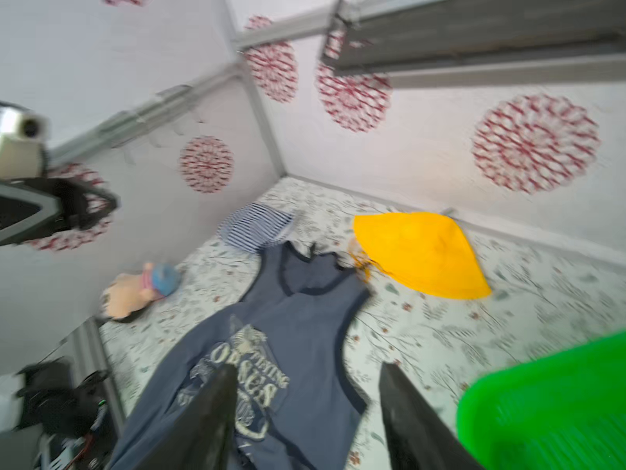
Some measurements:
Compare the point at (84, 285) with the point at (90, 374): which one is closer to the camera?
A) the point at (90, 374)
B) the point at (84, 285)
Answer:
A
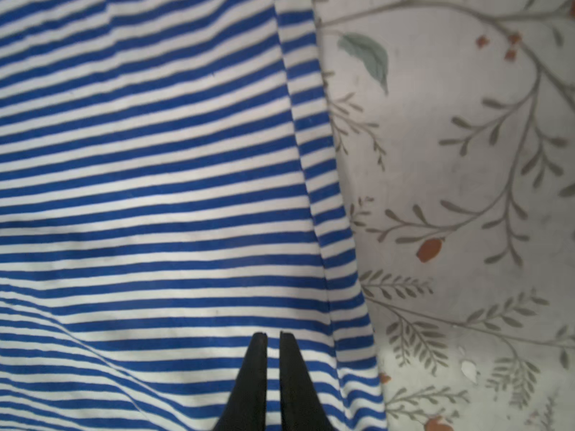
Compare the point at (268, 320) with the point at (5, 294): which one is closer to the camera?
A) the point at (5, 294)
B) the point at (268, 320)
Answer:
B
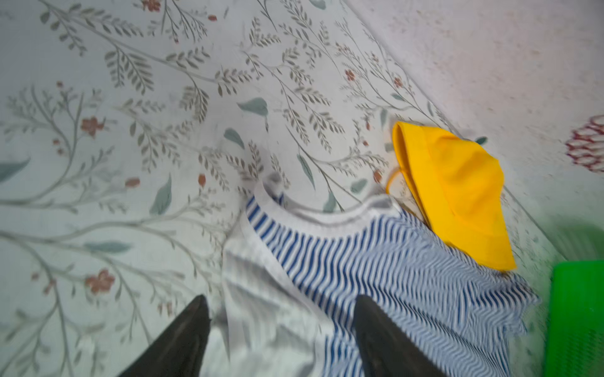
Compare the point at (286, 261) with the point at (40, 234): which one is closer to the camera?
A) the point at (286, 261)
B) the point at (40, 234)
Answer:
B
